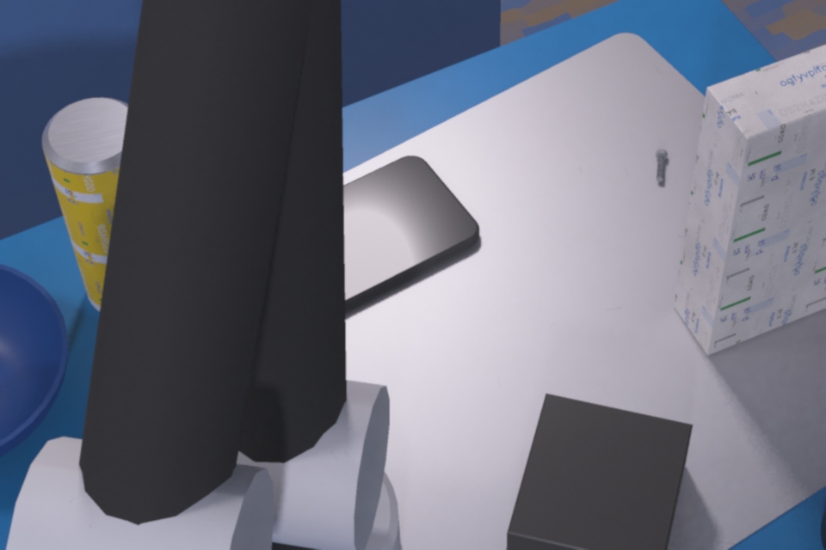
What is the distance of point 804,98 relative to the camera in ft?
2.660

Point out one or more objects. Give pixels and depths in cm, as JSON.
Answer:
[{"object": "bolt", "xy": [661, 158], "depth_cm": 102.0}]

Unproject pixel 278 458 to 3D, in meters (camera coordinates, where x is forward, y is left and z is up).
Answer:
(0.758, 0.060, -0.082)

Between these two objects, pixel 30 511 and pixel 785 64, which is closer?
pixel 30 511

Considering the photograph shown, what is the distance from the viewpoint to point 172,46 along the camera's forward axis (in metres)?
0.599

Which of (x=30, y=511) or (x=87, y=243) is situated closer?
(x=30, y=511)

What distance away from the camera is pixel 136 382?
63.6 centimetres

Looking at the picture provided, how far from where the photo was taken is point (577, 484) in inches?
33.21

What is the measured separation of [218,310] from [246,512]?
87 mm

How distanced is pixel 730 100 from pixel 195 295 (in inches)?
12.25

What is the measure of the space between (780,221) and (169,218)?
1.217 ft

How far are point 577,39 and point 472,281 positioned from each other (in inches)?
8.17

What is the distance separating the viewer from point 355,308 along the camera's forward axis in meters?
0.965

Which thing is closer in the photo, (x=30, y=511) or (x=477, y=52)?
(x=30, y=511)

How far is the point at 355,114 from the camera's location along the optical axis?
105.8 centimetres

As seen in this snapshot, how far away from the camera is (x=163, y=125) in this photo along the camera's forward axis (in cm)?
60.7

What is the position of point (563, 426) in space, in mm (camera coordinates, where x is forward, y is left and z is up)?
(864, -76, -77)

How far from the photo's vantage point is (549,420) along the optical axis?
867 mm
